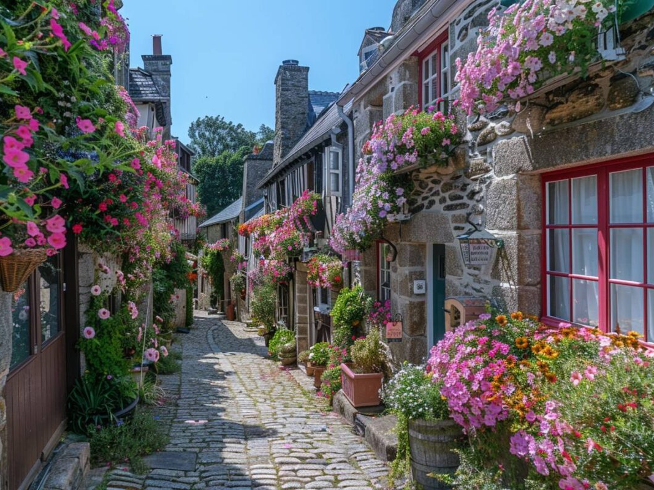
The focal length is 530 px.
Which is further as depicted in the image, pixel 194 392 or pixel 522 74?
pixel 194 392

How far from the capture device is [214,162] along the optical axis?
38933 mm

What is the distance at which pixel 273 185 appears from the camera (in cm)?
1520

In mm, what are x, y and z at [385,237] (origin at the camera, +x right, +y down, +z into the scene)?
(698, -84, 6329)

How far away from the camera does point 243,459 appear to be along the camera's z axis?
4878mm

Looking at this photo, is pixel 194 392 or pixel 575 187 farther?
pixel 194 392

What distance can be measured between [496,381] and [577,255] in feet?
3.27

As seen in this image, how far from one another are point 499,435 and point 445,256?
2230 mm

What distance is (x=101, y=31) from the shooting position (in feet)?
10.3

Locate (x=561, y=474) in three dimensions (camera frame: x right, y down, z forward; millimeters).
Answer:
(1114, 1096, 2547)

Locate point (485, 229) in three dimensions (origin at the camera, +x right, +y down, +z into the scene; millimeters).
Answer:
(1222, -116, 4129)

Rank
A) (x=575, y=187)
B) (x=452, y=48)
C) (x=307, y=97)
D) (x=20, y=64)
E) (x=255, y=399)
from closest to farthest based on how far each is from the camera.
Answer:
(x=20, y=64) → (x=575, y=187) → (x=452, y=48) → (x=255, y=399) → (x=307, y=97)

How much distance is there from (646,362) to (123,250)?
5.38 m

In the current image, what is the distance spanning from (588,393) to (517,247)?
1.51 m

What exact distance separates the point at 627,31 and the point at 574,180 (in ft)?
3.17

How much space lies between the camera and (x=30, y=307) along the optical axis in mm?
3992

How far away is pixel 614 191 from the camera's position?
10.1 feet

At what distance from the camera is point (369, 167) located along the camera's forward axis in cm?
587

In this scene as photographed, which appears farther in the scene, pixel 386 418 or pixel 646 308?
pixel 386 418

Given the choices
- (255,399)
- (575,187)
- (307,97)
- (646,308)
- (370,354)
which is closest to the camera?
(646,308)

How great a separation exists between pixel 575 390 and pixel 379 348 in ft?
13.2

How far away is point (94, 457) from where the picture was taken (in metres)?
4.49

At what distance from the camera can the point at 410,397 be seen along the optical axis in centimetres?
405
